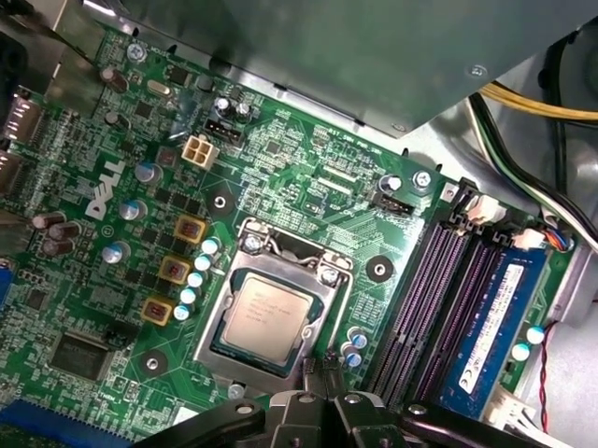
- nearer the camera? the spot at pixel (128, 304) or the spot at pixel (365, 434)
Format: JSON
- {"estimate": "spot at pixel (365, 434)"}
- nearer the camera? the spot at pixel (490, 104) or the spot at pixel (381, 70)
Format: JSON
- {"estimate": "spot at pixel (381, 70)"}
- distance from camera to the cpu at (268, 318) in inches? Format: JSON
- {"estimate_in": 6.1}
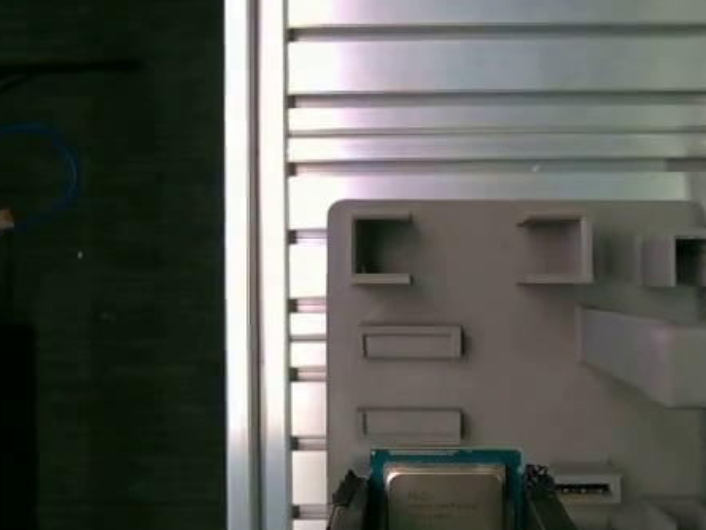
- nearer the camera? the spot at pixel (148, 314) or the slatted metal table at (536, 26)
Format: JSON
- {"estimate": "slatted metal table at (536, 26)"}
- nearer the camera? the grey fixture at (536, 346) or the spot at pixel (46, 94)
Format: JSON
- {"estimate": "grey fixture at (536, 346)"}
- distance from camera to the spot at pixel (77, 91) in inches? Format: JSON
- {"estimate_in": 50.4}
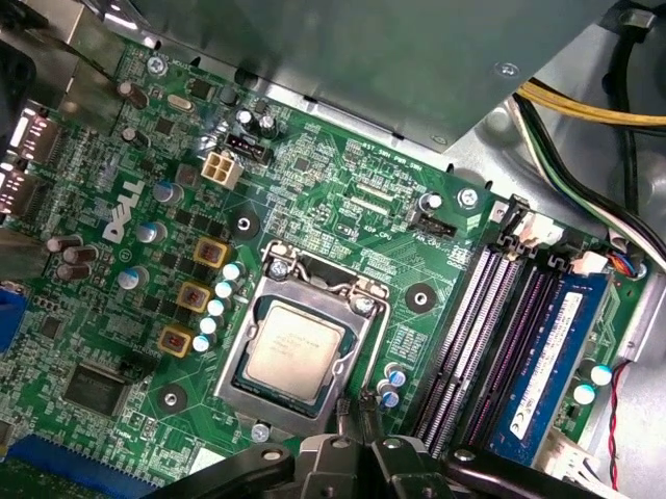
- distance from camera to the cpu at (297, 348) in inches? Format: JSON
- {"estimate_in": 6.2}
